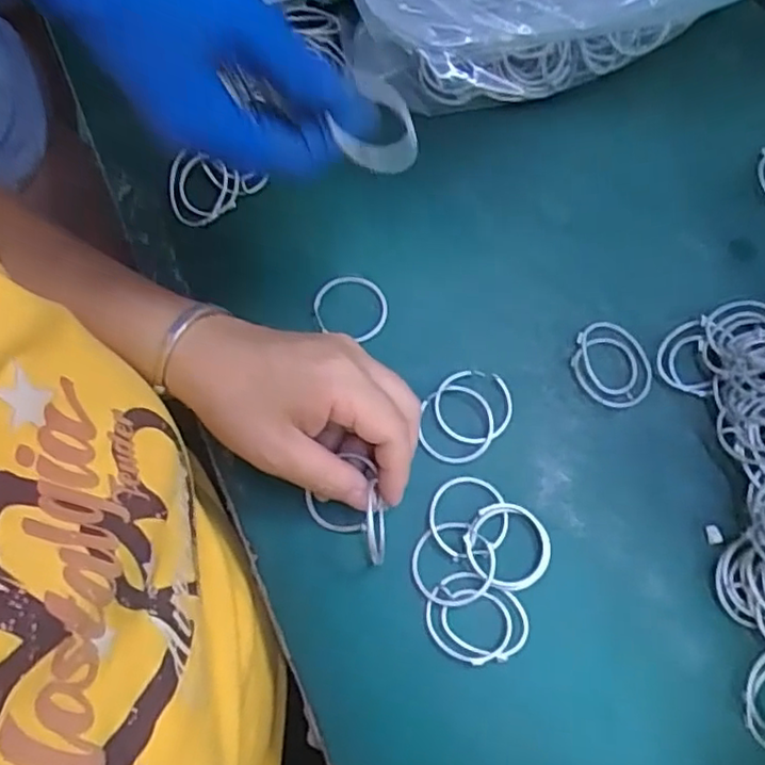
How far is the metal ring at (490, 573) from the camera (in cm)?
33.6
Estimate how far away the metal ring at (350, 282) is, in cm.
38.4
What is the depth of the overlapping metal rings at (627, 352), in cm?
36.8
